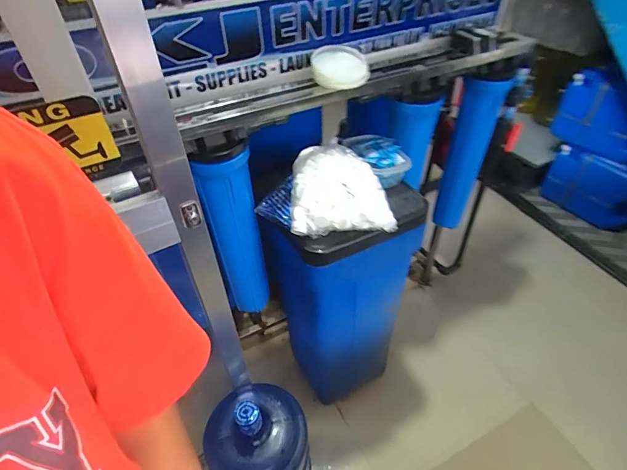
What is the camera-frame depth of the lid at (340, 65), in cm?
75.9
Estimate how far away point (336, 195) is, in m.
0.74
